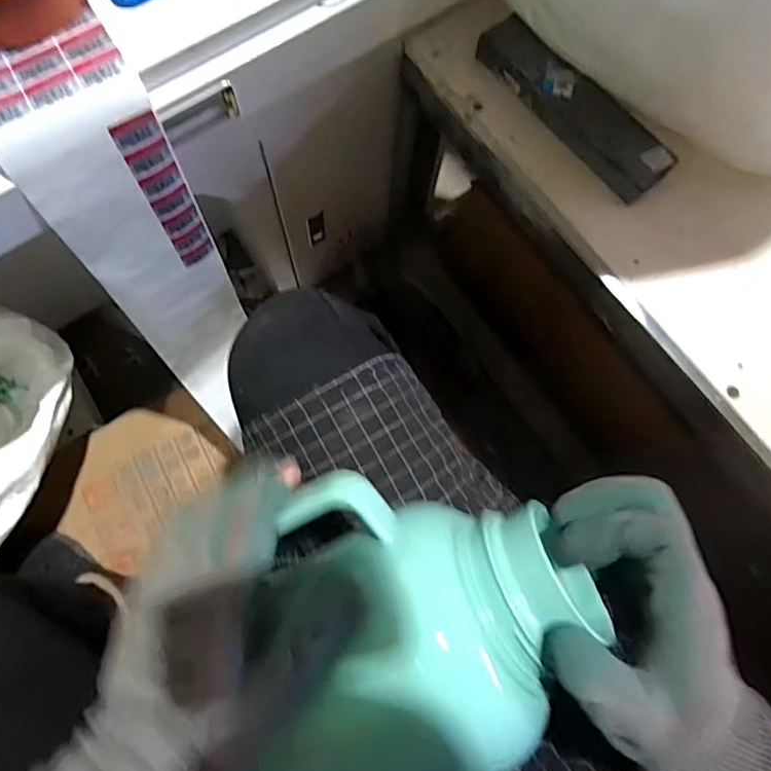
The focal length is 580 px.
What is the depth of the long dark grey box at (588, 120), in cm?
51.9
